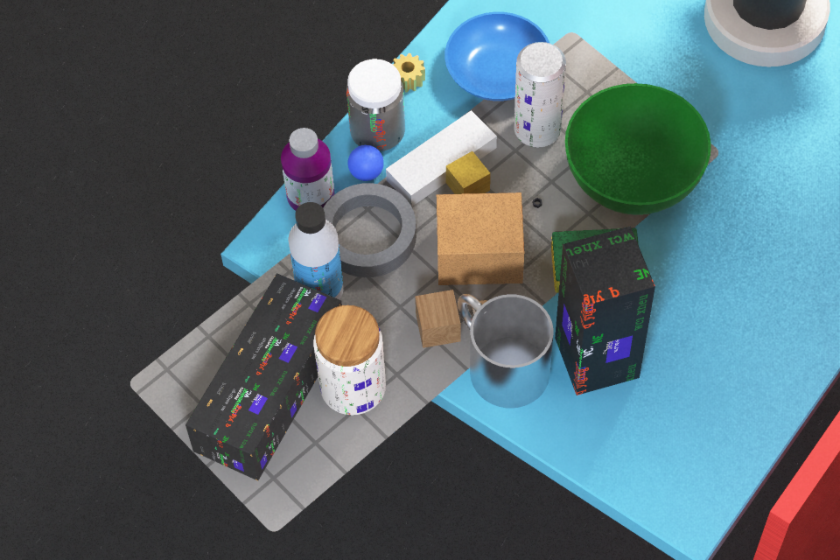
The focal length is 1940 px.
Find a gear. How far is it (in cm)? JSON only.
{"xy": [410, 71], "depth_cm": 223.1}
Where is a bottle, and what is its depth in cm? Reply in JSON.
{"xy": [316, 251], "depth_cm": 198.4}
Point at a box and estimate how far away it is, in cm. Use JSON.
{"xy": [603, 310], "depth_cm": 187.5}
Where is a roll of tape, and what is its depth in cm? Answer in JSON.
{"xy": [381, 200], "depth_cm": 213.2}
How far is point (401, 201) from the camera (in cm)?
212.0
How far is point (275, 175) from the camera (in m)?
2.998
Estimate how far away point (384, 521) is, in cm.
271.1
